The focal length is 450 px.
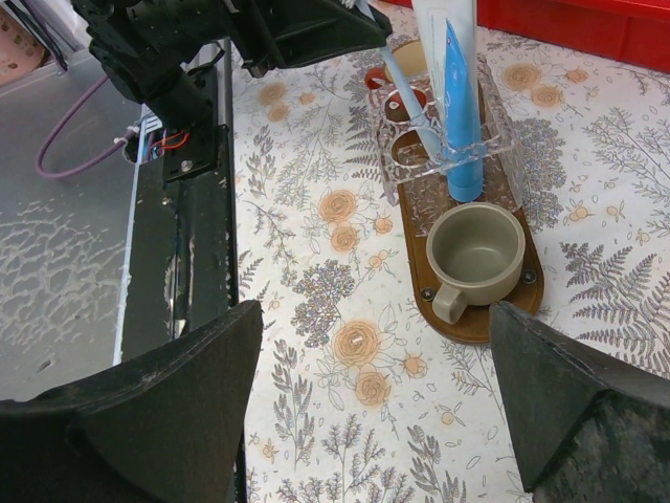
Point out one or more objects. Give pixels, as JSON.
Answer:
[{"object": "tray", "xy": [478, 323]}]

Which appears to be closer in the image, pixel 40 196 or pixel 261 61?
pixel 261 61

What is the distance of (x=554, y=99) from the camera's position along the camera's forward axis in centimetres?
43.4

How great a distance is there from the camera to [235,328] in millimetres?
126

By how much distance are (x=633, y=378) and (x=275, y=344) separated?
0.355m

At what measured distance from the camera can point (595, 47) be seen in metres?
0.431

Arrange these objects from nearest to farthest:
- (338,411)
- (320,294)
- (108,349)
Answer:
(338,411) → (320,294) → (108,349)

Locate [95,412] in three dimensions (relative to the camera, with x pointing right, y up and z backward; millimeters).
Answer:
(-34, -23, -67)

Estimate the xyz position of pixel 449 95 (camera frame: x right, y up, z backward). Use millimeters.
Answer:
(73, 99, -283)

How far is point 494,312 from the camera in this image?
0.143 metres

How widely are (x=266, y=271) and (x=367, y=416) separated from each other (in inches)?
6.91

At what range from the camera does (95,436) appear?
6.6 cm

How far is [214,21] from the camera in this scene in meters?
0.340

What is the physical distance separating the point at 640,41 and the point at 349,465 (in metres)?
0.450

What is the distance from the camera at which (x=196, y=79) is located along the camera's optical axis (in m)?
0.631

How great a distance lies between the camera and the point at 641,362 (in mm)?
301

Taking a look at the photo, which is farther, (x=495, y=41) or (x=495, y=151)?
(x=495, y=41)

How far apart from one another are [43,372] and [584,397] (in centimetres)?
54.2
